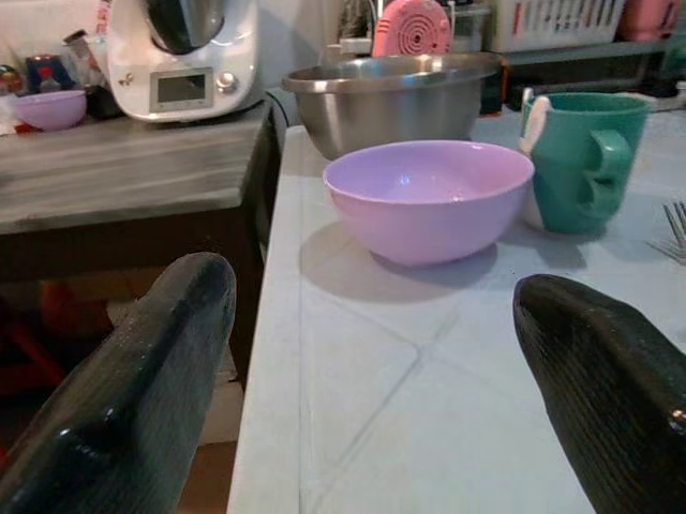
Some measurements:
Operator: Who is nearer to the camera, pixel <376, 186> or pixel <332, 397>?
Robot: Looks like pixel <332, 397>.
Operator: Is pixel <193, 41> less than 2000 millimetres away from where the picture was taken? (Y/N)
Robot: Y
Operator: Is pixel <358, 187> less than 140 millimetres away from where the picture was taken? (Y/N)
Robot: N
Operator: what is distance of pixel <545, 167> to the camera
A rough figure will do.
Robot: Roughly 297 millimetres from the viewpoint.
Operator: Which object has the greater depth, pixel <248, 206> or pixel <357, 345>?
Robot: Pixel <248, 206> is farther.
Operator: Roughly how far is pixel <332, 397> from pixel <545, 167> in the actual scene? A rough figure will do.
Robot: Roughly 212 millimetres.
